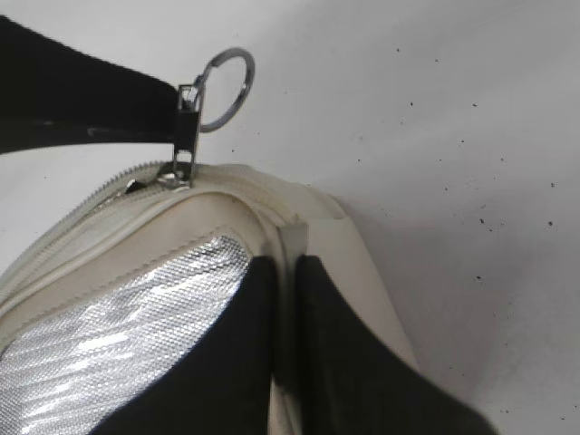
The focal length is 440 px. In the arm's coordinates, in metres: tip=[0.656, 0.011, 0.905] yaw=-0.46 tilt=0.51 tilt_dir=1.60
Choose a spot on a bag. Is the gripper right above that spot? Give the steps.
Bag: at (234, 303)
Spot straight below the gripper: (340, 253)
Gap right in the picture ≈ -0.004 m
Gap up in the picture ≈ 0.004 m
Picture right, in the arm's axes = (cos(yaw), sin(yaw)) = (cos(-0.46), sin(-0.46)) = (0.896, -0.444)
Picture up, in the arm's axes = (-sin(yaw), cos(yaw)) = (0.444, 0.896)
Move = gap right * picture right + gap up * picture up = -0.004 * (0.896, -0.444) + 0.004 * (0.444, 0.896) = (-0.002, 0.005) m
Goal = tip + move = (0.656, 0.011) + (-0.002, 0.005) = (0.654, 0.016) m
Length of the move = sqrt((-0.002)^2 + 0.005^2) = 0.005 m
Lined up (within 0.02 m)? 0.005 < 0.02, so yes
